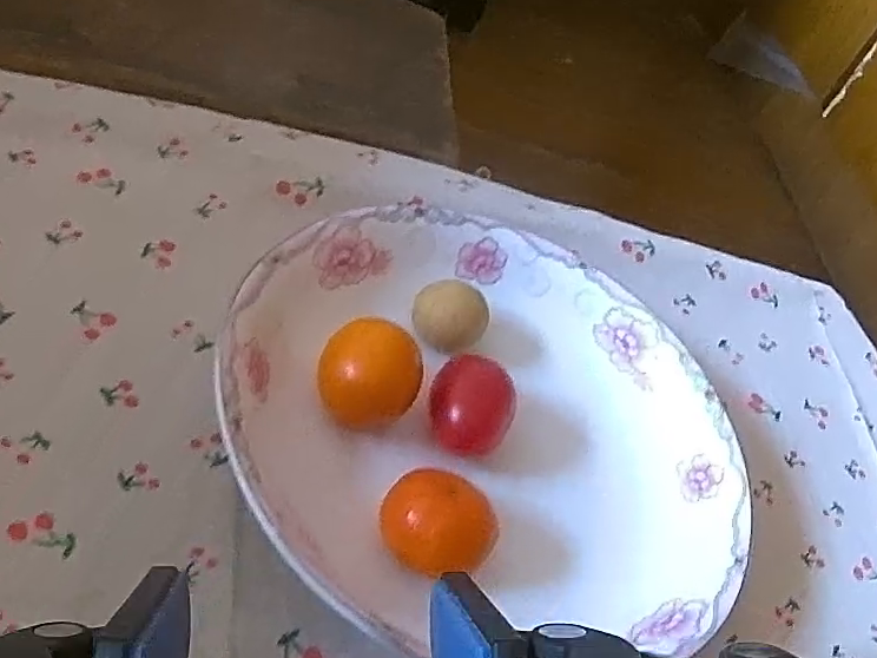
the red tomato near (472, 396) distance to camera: 27.4 centimeters
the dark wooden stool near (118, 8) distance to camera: 39.9 centimeters
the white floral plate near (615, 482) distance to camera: 29.9 centimeters
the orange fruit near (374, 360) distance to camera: 26.5 centimeters
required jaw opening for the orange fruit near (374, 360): 3.3 centimeters
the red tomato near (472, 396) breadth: 2.8 centimeters
